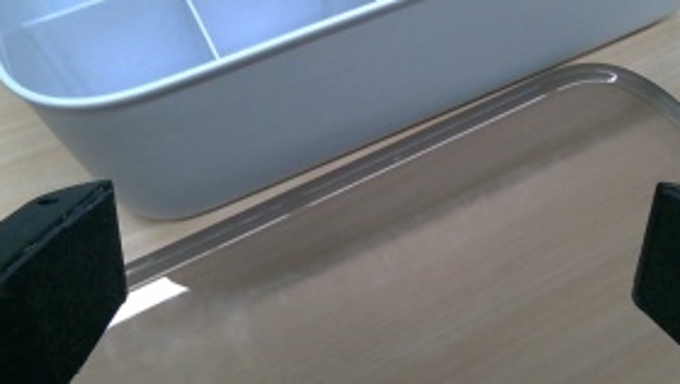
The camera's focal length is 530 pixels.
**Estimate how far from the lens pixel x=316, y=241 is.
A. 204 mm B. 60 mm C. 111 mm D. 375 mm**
A.

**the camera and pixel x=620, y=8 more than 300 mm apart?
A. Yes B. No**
B.

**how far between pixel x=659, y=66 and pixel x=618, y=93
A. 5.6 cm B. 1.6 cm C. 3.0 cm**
C.

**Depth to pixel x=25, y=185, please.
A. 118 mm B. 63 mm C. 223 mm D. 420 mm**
C.

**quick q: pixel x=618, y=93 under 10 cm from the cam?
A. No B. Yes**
A.

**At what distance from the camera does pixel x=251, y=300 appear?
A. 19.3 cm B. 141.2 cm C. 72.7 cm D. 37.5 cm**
A.

